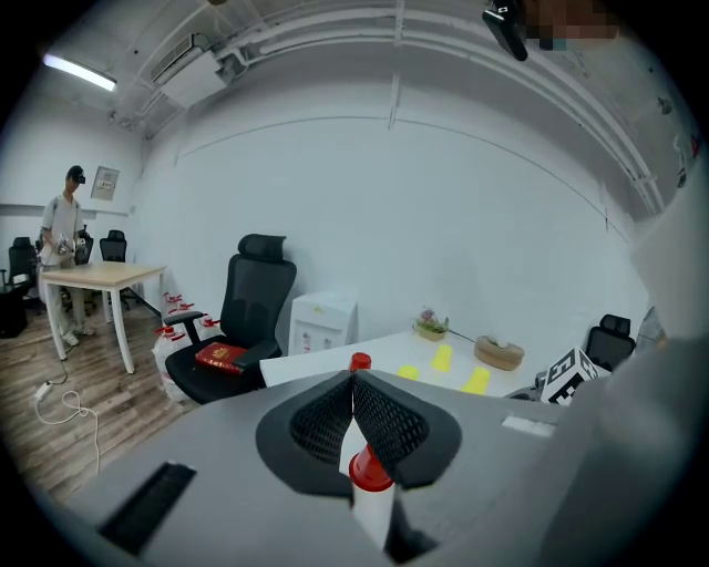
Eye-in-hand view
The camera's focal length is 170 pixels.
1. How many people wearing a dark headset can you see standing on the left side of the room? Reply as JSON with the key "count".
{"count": 1}
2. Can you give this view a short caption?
Gripper at work in an office room
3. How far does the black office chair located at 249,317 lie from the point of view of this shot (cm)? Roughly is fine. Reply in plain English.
I'd estimate 93 cm.
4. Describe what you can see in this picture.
My dark gripper fingers are around a red and white object in a white-walled room, with a black office chair, a white table with yellow patches on it, and someone in a dark headset standing by a wooden-topped table at the left.
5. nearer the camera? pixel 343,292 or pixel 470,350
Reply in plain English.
It's pixel 470,350.
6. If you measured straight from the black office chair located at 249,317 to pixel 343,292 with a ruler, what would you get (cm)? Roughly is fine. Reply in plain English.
61 cm
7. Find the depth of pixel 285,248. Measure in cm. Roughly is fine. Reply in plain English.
111 cm or so.
